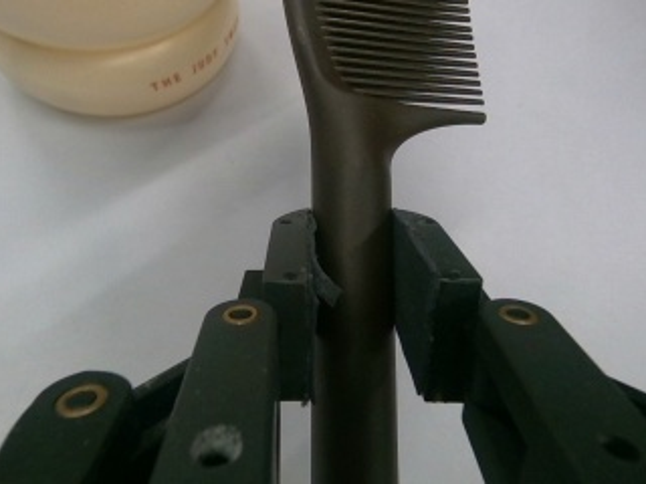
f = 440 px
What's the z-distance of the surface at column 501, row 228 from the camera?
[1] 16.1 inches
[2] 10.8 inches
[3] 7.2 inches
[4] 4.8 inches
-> 3
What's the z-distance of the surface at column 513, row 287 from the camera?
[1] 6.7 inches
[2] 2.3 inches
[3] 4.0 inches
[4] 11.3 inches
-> 1
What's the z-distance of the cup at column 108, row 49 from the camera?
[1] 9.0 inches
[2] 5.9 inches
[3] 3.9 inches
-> 2
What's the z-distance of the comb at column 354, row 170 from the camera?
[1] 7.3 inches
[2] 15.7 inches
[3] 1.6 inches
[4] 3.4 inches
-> 4
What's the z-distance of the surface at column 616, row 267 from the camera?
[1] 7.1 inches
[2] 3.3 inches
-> 1
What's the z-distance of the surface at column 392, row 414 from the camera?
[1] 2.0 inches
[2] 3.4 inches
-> 2
